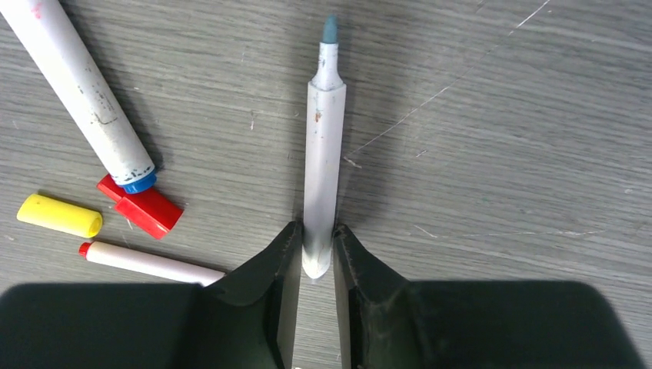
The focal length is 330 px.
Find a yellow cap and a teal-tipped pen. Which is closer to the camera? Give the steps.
Yellow cap: pixel (60, 216), depth ≈ 14.8 cm
Teal-tipped pen: pixel (323, 154), depth ≈ 11.8 cm
Comparison: 11.8 < 14.8
Answer: teal-tipped pen
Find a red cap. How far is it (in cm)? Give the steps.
Location: (146, 207)
Edges: (104, 177), (173, 226)
Size in the image = √((173 − 104)² + (226 − 177)²) = 85 px
Real size ≈ 3.3 cm
Depth = focal length × real size / size in the image = 330 × 3.3 / 85 = 12.8 cm
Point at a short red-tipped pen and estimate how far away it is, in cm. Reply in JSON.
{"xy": [149, 263], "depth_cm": 16.4}
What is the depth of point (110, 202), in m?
0.15
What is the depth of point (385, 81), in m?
0.11
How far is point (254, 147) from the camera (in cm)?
12.9
